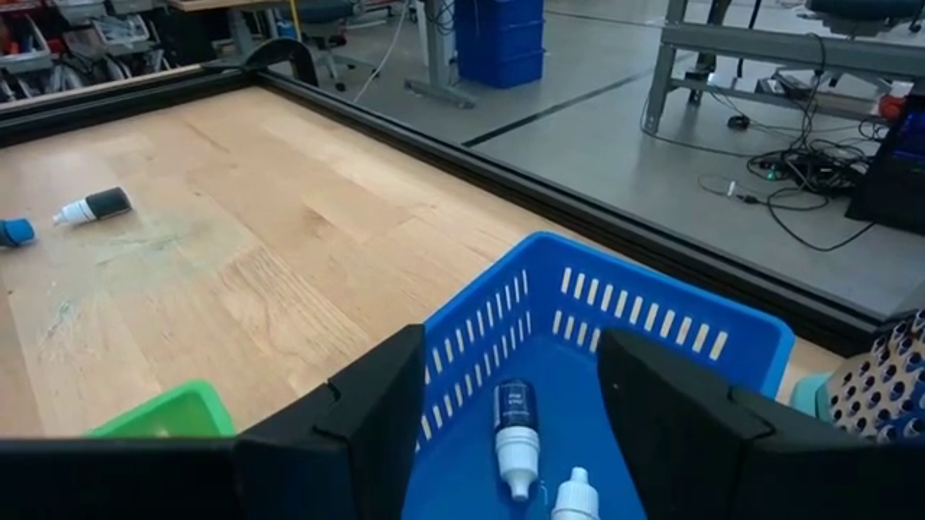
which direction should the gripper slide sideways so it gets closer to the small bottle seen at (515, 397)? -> Right
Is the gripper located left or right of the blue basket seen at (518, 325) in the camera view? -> Left
